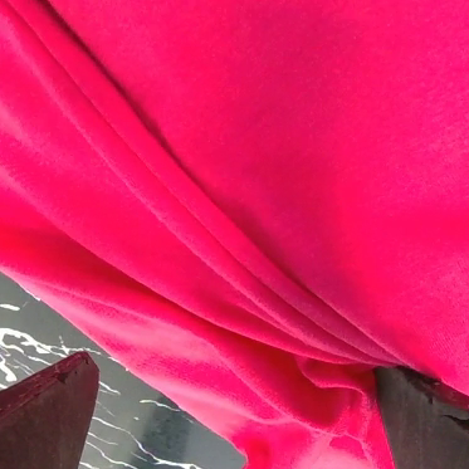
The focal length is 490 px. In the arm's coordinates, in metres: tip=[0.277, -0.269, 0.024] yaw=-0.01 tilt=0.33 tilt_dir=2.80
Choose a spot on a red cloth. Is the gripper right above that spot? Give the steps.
Red cloth: at (279, 196)
Where the gripper would land: (236, 366)
Error right in the image ≈ 0.007 m
Error up in the image ≈ 0.055 m
Image right, in the arm's axes = (cos(yaw), sin(yaw)) = (cos(-0.01), sin(-0.01)) = (1.000, -0.010)
Image up, in the arm's axes = (-sin(yaw), cos(yaw)) = (0.010, 1.000)
Move = error right × image right + error up × image up = 0.007 × (1.000, -0.010) + 0.055 × (0.010, 1.000) = (0.008, 0.055) m
Target = tip + move = (0.277, -0.269) + (0.008, 0.055) = (0.285, -0.214) m
Distance to move = √(0.008² + 0.055²) = 0.056 m
Lined up (within 0.02 m)? 0.056 ≥ 0.02, so no
